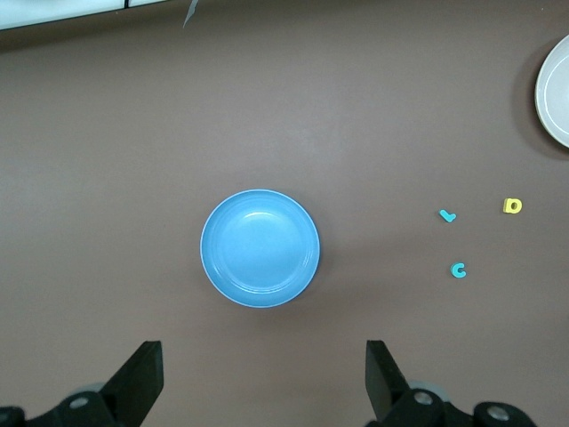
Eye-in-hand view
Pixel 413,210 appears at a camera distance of 0.575 m.
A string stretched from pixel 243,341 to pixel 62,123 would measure 0.491 m.
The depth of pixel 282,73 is 0.567 m.
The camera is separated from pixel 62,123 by 0.590 m.
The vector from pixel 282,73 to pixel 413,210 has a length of 0.315 m.
